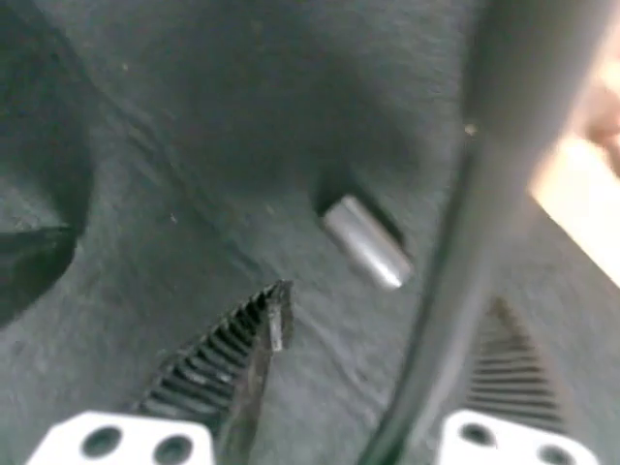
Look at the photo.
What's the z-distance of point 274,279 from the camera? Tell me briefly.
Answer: The distance between the lens and point 274,279 is 173 mm.
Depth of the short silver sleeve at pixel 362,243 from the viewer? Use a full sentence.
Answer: From the viewpoint of this photo, the short silver sleeve at pixel 362,243 is 174 mm away.
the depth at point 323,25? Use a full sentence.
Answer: From the viewpoint of this photo, point 323,25 is 173 mm away.
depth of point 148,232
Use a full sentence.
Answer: From the viewpoint of this photo, point 148,232 is 169 mm away.
